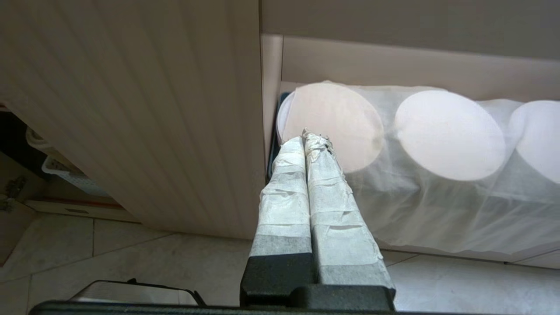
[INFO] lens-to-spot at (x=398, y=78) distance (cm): 71
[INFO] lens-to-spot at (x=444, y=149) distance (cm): 59
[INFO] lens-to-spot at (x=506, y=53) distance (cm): 28
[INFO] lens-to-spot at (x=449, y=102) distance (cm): 66
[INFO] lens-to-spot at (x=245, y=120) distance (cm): 39
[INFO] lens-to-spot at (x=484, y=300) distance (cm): 87
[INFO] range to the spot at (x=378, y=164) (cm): 59
